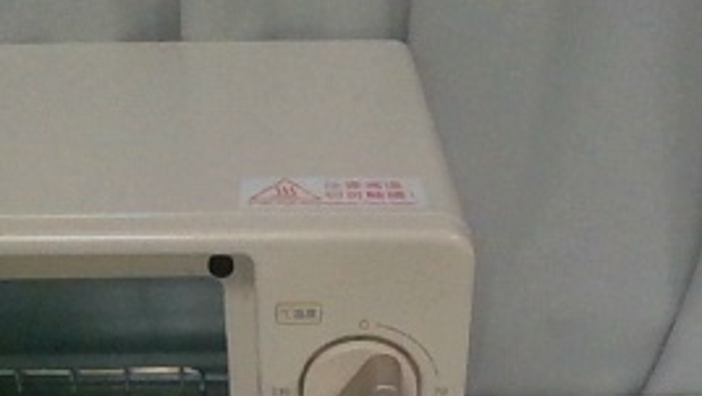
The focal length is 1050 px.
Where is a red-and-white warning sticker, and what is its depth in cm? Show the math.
Pixel: (297, 190)
Edges: (242, 191), (423, 191)
Span in the image = 423 - 242 = 181 px
Real span ≈ 5.4 cm
Distance = focal length * real span / span in the image = 1050 * 5.4 / 181 = 31.3 cm
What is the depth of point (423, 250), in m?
0.292
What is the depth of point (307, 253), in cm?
29.3
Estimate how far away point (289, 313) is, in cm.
30.2
